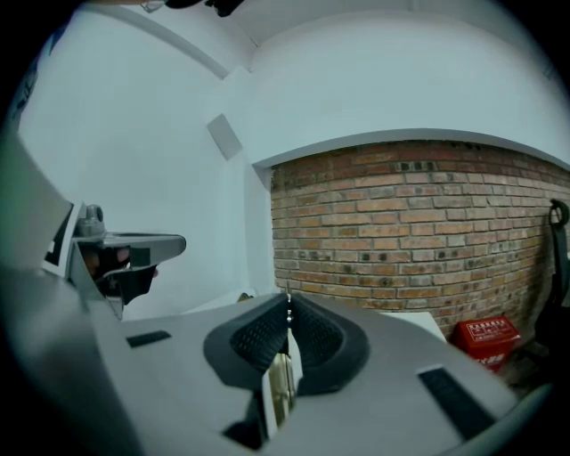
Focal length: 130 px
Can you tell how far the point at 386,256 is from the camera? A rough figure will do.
About 52 cm.
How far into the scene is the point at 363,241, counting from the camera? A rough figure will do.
About 57 cm.
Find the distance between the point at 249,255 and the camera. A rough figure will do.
Looks like 66 cm.
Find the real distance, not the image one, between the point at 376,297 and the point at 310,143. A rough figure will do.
Close to 78 cm.
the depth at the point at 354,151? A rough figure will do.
That's 58 cm.
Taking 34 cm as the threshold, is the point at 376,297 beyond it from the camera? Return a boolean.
true
